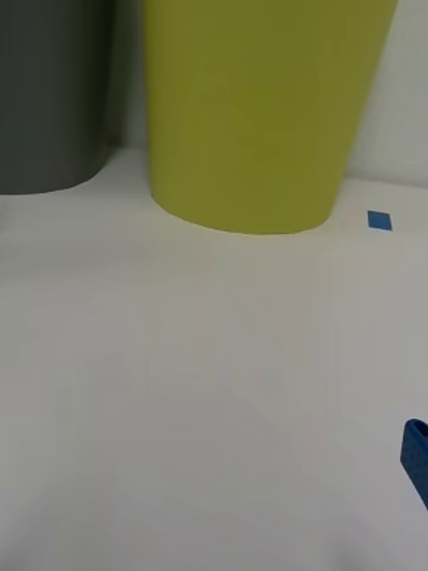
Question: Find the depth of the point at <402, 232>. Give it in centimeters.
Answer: About 47.1 centimeters.

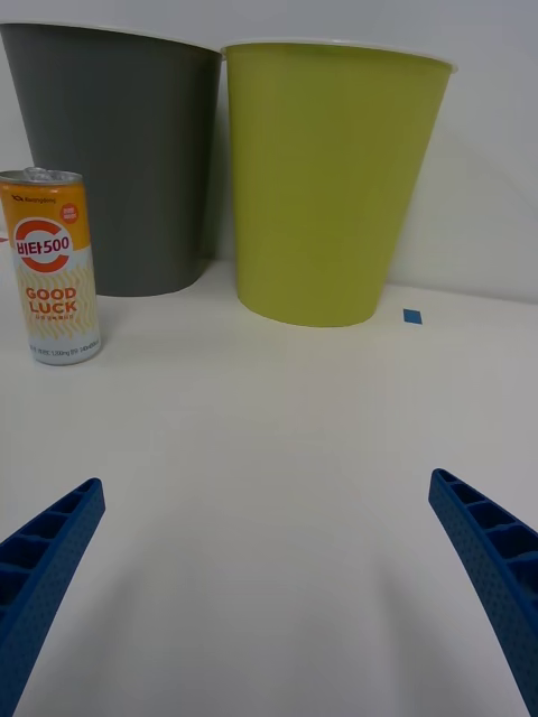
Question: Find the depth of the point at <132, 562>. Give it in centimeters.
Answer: About 19.7 centimeters.

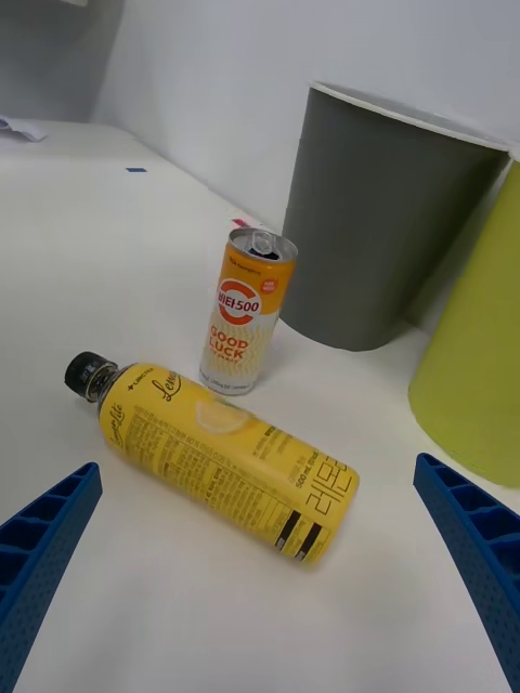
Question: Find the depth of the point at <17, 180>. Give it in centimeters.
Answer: About 60.7 centimeters.

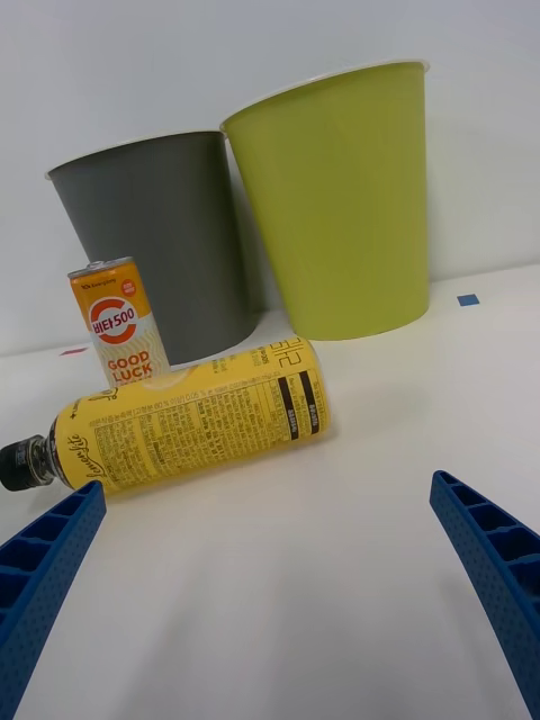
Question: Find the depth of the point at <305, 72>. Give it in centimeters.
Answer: About 50.9 centimeters.

